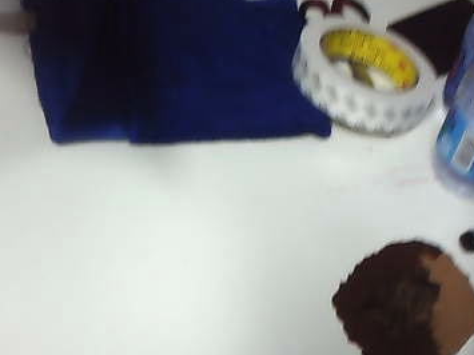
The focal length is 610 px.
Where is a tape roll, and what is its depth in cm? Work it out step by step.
Pixel: (366, 94)
Endpoints: (294, 54), (432, 100)
Size in pixels = sqrt((432 - 294)^2 + (100 - 54)^2) = 145 px
True size ≈ 11.1 cm
Depth = focal length * true size / size in pixels = 610 * 11.1 / 145 = 46.7 cm
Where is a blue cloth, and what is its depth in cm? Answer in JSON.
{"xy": [144, 60], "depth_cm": 46.3}
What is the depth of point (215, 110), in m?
0.435
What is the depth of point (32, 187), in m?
0.399
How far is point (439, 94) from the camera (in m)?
0.510
